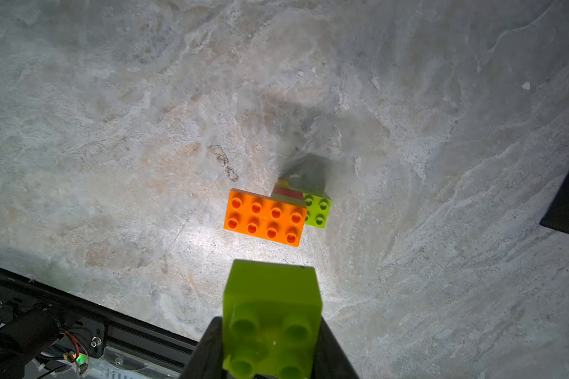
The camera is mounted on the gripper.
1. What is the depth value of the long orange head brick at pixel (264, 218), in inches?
Around 7.6in
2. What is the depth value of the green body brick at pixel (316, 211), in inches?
Around 9.7in
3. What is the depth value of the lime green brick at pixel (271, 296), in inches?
Around 2.8in
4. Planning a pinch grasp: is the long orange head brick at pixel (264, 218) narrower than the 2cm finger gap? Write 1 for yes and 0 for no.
0
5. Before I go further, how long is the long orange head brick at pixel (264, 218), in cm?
Around 6.7cm
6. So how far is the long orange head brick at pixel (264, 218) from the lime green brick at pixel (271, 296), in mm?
Around 124mm
